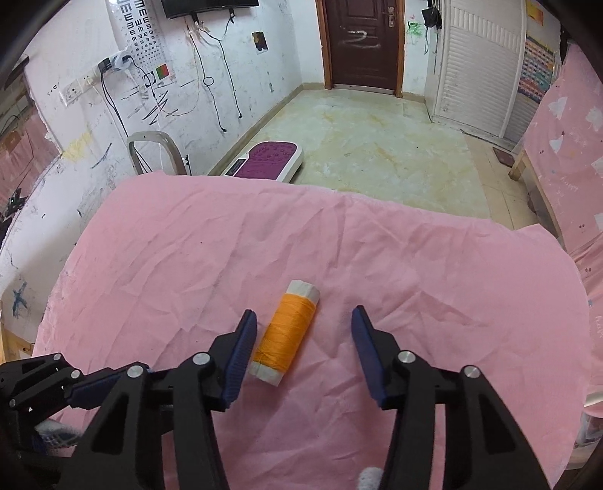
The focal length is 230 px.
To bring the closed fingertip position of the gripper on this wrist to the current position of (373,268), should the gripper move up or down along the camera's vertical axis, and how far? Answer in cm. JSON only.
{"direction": "up", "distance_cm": 3.0}

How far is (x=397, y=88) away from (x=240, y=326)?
2858 mm

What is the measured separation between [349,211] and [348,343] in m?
0.09

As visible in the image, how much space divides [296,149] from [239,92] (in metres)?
0.68

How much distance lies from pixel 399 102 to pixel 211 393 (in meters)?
2.71

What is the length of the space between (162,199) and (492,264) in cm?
29.1

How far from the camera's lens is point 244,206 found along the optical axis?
173mm

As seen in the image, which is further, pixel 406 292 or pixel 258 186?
pixel 258 186

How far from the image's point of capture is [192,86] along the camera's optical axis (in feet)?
3.03

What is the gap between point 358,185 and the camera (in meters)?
1.25

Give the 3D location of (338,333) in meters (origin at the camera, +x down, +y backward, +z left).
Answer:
(0.041, -0.119, -0.020)

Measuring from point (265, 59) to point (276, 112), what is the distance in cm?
56.1

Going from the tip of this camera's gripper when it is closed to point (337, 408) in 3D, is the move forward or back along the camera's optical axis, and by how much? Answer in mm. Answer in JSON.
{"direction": "back", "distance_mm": 32}

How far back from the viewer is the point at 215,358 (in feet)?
0.26

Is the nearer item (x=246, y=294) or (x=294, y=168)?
(x=246, y=294)

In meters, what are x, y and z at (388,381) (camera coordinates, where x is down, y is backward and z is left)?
(0.044, -0.069, -0.031)

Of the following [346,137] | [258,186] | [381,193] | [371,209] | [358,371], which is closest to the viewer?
[358,371]

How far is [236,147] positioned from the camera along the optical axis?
1.51m

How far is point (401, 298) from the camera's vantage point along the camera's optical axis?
0.12 m

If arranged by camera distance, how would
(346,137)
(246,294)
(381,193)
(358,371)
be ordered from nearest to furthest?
(358,371) → (246,294) → (381,193) → (346,137)

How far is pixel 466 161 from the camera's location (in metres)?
1.31

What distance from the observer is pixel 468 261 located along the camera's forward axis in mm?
126

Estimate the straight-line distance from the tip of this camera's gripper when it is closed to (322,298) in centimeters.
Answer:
1.7

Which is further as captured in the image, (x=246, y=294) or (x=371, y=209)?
(x=371, y=209)

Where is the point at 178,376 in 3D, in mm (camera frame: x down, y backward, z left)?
(42, -65, 44)

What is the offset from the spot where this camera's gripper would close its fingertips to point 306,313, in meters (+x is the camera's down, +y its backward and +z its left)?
(-0.007, 0.011, -0.001)

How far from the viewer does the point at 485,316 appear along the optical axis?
0.11m
